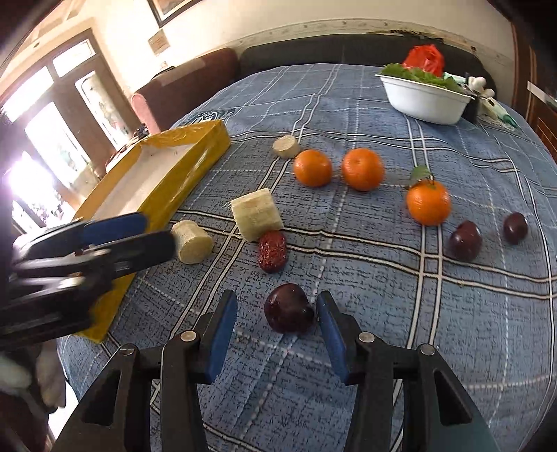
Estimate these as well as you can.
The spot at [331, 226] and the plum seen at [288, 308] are 76 mm apart.
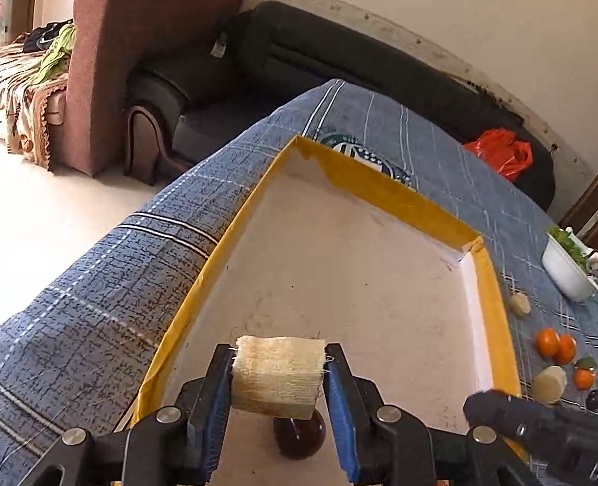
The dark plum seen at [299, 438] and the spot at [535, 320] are 370 mm apart.
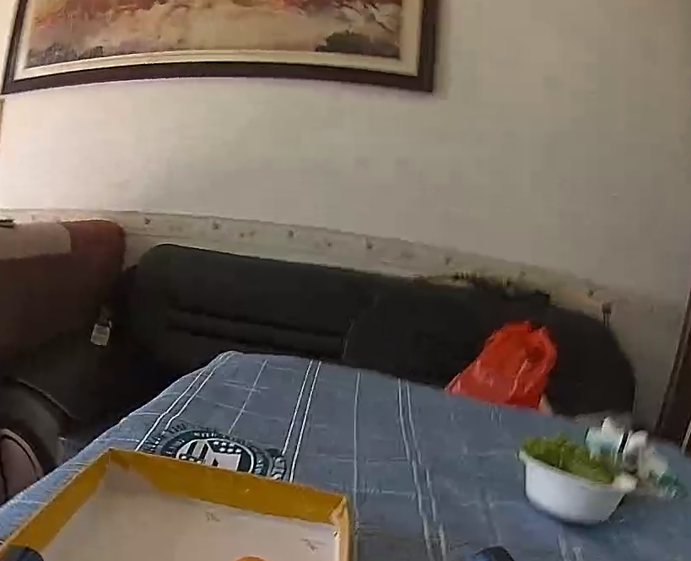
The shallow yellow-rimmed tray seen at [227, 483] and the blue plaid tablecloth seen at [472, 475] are 317 mm apart.
